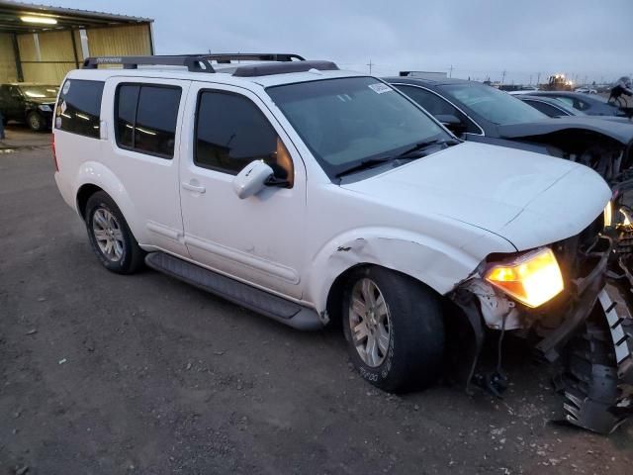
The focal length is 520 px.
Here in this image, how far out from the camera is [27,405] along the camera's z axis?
310 cm

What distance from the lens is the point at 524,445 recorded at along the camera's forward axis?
263 centimetres

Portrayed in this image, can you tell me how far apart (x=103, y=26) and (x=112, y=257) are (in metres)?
18.6

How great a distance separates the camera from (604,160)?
5.53m

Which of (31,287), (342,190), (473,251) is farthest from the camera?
(31,287)

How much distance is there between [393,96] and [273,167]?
142cm

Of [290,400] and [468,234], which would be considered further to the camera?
[290,400]

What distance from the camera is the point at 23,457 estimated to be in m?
2.69

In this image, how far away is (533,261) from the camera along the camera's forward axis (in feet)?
8.27

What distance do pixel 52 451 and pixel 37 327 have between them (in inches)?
61.4

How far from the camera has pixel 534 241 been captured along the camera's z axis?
2473 mm

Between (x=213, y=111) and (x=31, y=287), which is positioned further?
(x=31, y=287)

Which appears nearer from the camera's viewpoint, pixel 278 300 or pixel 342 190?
pixel 342 190

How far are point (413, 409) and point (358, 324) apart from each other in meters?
0.60

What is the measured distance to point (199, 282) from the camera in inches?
155

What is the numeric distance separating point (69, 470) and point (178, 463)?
54 centimetres

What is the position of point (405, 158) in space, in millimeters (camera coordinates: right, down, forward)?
(587, -521, 3424)

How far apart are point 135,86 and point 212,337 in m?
2.14

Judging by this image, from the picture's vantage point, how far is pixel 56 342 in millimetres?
3775

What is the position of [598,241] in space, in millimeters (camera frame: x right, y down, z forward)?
(1699, 27, 3107)

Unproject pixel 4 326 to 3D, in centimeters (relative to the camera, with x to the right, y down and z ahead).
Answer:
(-243, 69, 403)

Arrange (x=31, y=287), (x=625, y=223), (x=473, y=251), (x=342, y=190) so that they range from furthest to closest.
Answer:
(x=31, y=287) → (x=625, y=223) → (x=342, y=190) → (x=473, y=251)

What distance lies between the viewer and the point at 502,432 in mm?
2732
